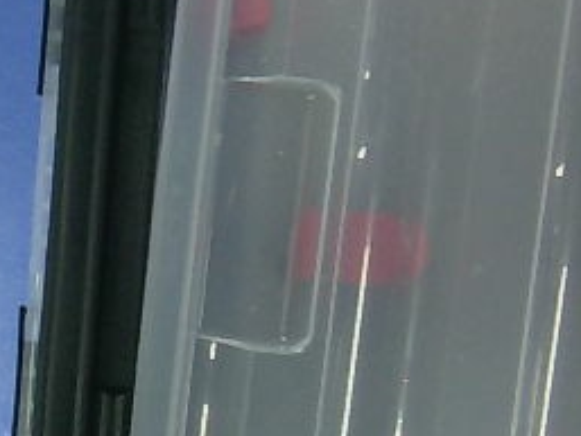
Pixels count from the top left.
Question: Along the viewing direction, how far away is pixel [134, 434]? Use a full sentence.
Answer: Pixel [134, 434] sits 0.327 m from the camera.

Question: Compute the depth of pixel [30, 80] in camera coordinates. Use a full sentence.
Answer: Judging by eye, pixel [30, 80] is 0.486 m from the camera.

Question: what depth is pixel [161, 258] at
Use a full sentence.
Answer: The distance from the camera to pixel [161, 258] is 0.330 m.

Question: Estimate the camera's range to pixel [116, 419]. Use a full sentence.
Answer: Pixel [116, 419] lies at roughly 0.324 m from the camera.

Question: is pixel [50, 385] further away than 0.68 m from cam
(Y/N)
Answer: N

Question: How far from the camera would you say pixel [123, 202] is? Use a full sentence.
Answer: Judging by eye, pixel [123, 202] is 0.323 m from the camera.

